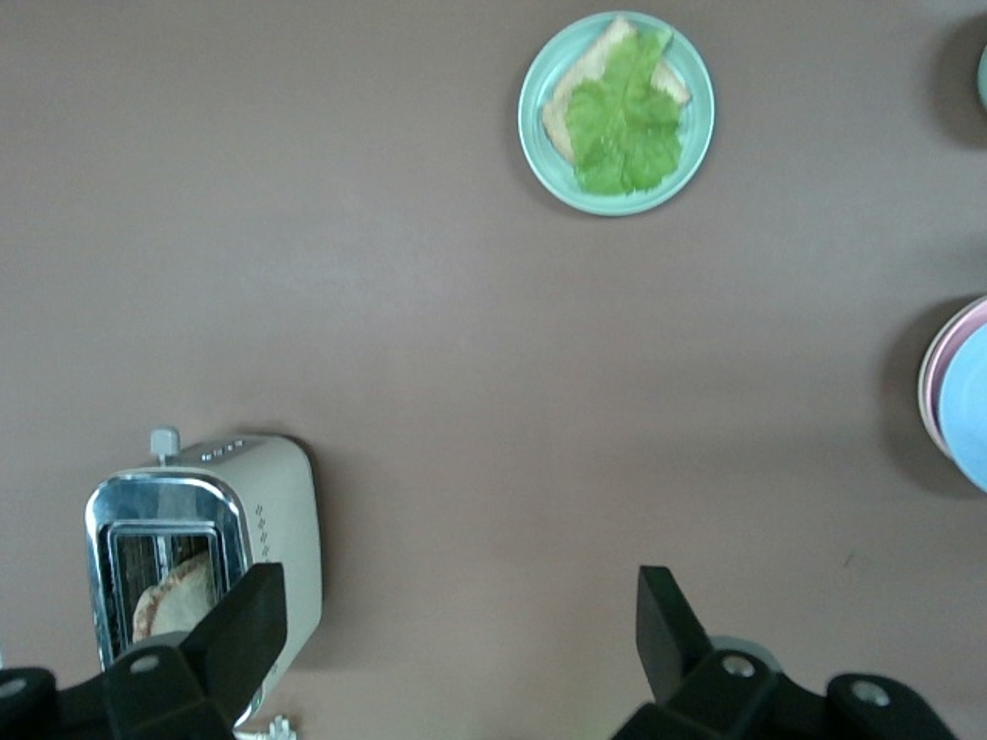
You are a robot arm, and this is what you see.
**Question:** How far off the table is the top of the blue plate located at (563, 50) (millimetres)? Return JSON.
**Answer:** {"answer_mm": 23}

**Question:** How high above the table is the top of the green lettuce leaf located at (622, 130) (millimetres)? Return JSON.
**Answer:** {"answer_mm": 43}

